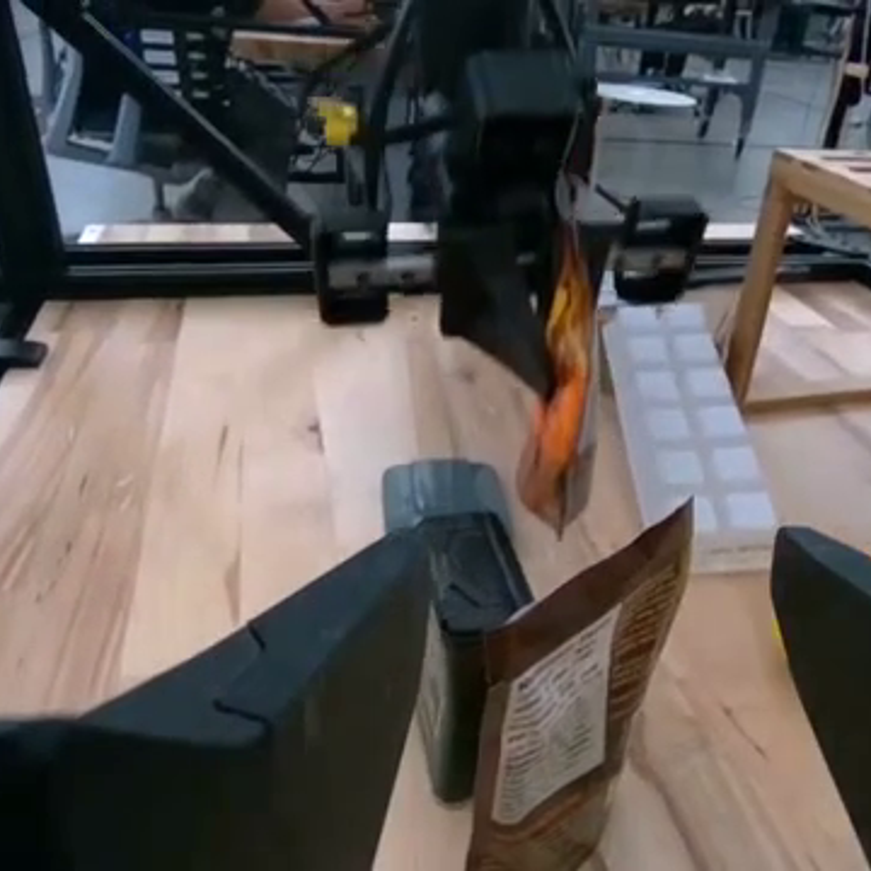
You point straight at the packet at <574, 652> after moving 0 cm left and 7 cm down.
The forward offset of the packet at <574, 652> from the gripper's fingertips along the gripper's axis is 7 cm.
